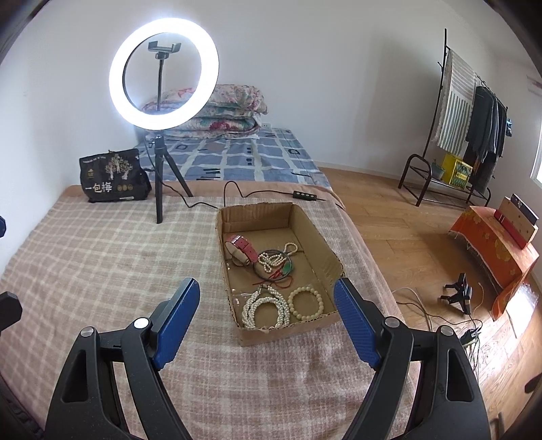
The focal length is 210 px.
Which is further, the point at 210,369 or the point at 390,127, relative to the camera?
the point at 390,127

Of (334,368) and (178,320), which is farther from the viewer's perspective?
(334,368)

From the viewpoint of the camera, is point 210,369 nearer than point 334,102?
Yes

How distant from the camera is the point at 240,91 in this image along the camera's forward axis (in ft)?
3.096

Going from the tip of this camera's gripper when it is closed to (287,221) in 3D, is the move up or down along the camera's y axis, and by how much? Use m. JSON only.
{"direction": "up", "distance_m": 0.045}

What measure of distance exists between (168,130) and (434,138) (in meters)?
1.967

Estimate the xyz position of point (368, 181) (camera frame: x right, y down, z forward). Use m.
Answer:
(0.891, -0.381, 1.649)

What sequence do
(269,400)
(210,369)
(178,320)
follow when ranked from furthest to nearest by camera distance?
1. (210,369)
2. (269,400)
3. (178,320)

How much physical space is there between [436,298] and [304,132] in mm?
1497

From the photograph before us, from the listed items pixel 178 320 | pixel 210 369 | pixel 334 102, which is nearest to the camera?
pixel 178 320

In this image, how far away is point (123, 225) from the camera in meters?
0.422

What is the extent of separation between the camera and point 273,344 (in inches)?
10.16

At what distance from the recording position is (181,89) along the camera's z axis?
924 millimetres

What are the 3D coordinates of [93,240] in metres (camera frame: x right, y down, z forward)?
(-0.406, 0.036, 0.365)

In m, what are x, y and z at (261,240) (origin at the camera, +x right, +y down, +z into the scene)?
(-0.010, 0.032, 0.425)

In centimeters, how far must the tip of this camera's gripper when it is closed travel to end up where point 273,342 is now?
18.4

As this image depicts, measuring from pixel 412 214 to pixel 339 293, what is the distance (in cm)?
157.9

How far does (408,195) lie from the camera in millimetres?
1552

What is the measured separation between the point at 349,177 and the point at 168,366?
177.4 cm

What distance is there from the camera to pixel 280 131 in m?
1.416

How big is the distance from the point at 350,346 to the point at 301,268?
6.55 inches

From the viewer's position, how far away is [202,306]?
295 millimetres

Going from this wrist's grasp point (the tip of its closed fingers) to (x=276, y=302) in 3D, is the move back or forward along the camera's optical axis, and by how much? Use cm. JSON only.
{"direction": "forward", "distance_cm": 17.0}

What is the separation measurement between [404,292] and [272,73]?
1.630 metres

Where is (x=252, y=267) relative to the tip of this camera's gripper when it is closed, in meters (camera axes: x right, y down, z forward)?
(-0.026, 0.039, 0.238)

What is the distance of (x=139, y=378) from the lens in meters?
0.043

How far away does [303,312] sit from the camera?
29.6 centimetres
